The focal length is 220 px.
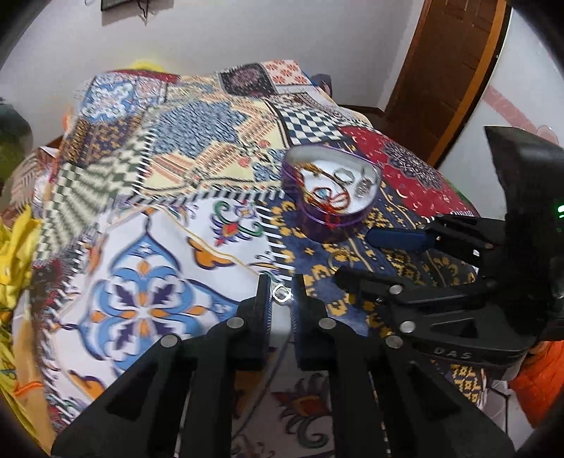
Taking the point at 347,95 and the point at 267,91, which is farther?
the point at 347,95

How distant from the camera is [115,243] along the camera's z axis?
0.114 meters

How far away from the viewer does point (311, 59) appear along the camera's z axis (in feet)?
3.908

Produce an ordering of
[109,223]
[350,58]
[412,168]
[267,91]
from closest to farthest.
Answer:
[109,223], [412,168], [267,91], [350,58]

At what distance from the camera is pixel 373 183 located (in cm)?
18.6

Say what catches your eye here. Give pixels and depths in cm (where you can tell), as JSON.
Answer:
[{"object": "patterned bedspread", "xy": [148, 268], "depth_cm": 11.2}, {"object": "small silver ring", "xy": [281, 293]}, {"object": "gold ring", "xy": [340, 257]}]

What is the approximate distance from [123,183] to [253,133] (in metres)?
0.159

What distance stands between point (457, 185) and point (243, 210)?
1.218 meters

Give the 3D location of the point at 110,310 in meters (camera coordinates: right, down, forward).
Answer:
(-0.094, 0.046, 0.084)

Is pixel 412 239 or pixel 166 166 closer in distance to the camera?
pixel 412 239

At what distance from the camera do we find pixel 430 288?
95 mm

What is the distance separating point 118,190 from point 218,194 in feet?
0.314

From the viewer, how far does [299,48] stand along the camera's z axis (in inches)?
42.80

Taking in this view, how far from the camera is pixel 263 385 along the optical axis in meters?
0.082

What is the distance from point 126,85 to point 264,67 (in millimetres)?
423

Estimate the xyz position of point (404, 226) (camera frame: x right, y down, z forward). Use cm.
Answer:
(11.8, 0.0, 18.7)

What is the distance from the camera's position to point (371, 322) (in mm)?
132

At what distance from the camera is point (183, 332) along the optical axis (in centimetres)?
9.2
